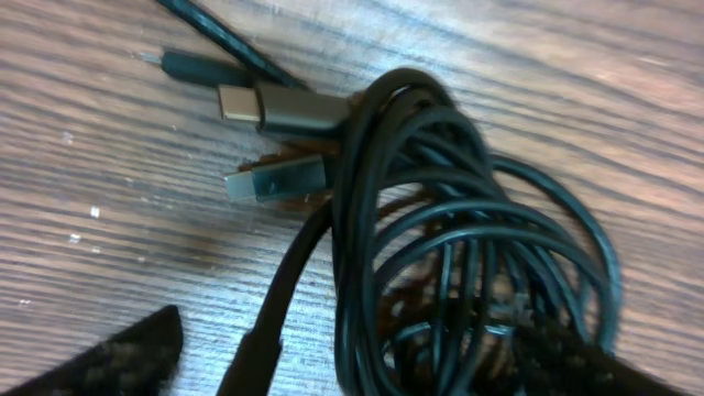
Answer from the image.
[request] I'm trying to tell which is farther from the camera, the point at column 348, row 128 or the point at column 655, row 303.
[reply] the point at column 655, row 303
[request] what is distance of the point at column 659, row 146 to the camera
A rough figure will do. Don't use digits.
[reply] twelve centimetres
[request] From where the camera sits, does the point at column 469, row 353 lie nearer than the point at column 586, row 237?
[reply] yes
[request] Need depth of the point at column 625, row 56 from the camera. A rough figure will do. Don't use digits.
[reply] twelve centimetres
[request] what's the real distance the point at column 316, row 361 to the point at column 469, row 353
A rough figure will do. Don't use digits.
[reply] five centimetres
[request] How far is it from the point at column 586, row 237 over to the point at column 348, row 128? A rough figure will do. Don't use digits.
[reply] ten centimetres
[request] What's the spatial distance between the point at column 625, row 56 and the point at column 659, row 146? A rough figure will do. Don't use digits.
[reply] three centimetres
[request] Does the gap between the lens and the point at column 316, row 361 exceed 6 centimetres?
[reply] yes
